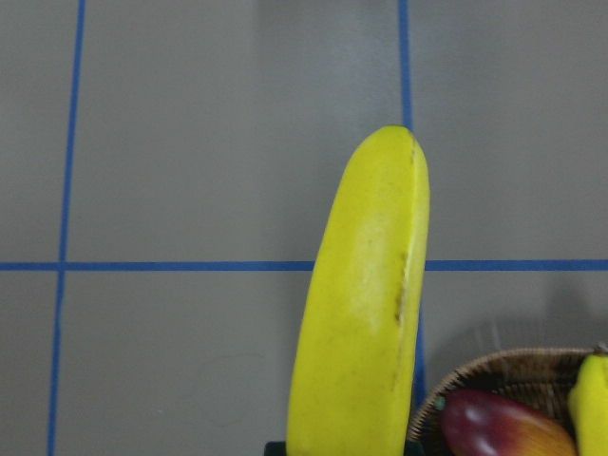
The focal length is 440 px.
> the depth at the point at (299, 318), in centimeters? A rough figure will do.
roughly 45 centimeters
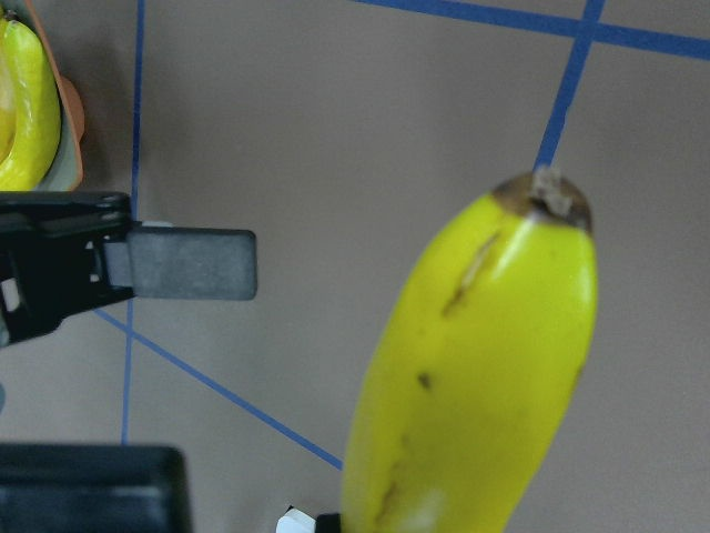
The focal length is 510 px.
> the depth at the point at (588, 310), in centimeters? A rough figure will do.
roughly 9 centimeters
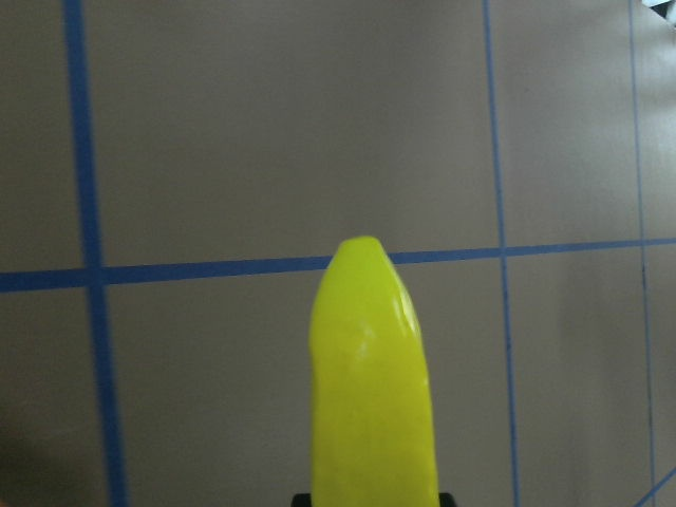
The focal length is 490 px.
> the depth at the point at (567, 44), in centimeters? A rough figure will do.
roughly 63 centimeters
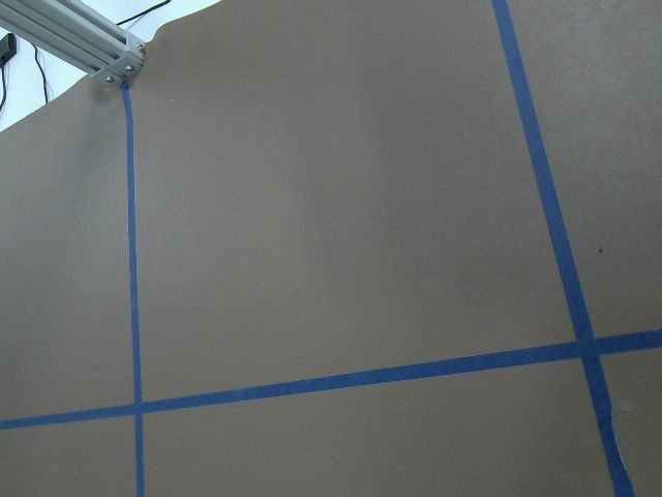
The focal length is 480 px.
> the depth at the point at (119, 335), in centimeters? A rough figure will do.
roughly 49 centimeters
